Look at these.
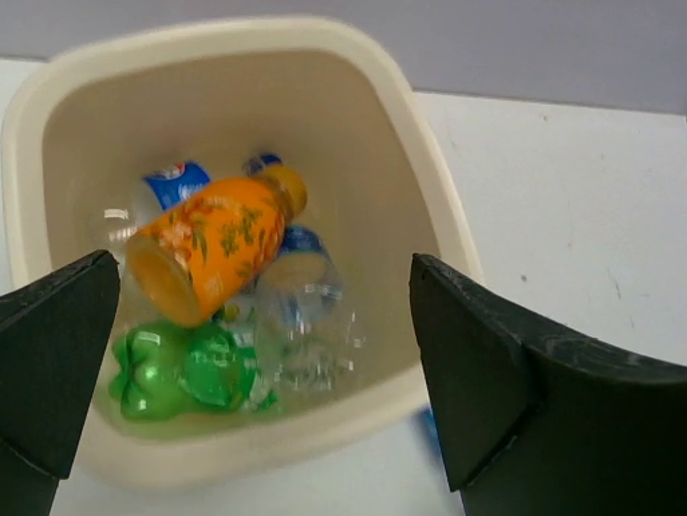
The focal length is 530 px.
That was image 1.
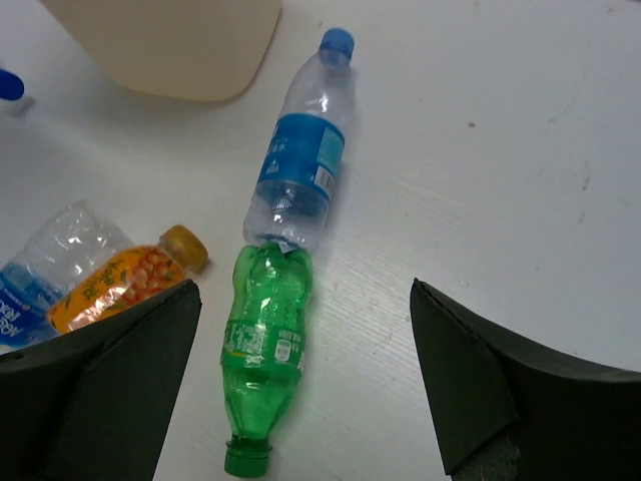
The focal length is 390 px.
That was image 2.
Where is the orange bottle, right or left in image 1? Left
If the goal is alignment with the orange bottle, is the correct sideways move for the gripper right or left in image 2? Left
